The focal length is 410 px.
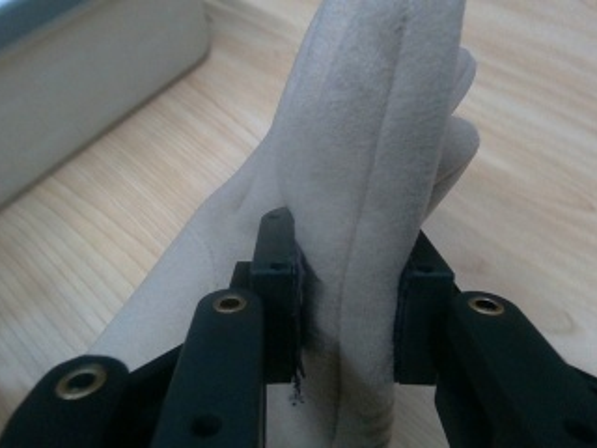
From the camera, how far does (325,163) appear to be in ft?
0.276

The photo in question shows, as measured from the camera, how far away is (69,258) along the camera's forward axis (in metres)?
0.204

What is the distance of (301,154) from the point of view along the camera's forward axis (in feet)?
0.292

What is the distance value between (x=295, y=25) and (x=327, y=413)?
272mm

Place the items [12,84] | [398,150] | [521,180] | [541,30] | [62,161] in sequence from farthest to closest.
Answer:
[541,30], [62,161], [521,180], [12,84], [398,150]

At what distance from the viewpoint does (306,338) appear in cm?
8.9

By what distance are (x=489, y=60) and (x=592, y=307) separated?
16.4cm

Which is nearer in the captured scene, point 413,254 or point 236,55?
point 413,254

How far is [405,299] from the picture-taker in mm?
78

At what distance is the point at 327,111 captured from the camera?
0.267ft

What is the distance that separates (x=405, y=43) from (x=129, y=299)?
159 mm

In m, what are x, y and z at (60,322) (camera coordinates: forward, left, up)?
(0.187, 0.111, -0.046)

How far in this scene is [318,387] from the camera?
92 millimetres

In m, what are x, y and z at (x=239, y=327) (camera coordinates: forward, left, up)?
(0.066, 0.010, -0.017)

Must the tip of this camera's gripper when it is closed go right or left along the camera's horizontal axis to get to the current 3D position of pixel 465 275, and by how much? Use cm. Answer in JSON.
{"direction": "right", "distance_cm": 6.9}

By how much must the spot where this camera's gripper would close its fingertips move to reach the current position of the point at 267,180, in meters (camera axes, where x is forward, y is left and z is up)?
(0.003, 0.016, 0.019)

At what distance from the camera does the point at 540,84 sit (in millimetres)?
246

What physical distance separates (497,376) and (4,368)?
0.670 ft

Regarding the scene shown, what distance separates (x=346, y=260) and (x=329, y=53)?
0.136 feet

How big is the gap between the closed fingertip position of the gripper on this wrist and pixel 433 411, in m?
0.094

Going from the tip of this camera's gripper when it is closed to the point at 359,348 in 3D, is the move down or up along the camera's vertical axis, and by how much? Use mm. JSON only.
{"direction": "down", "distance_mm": 19}

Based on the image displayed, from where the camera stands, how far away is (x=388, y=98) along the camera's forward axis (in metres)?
0.075

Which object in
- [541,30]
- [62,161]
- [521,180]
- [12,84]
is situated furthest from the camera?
[541,30]

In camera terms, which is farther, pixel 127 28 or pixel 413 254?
pixel 127 28

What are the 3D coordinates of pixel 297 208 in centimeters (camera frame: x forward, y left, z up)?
(9.2, 0.0, 0.4)

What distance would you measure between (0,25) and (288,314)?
182mm

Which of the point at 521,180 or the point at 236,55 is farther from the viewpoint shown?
the point at 236,55
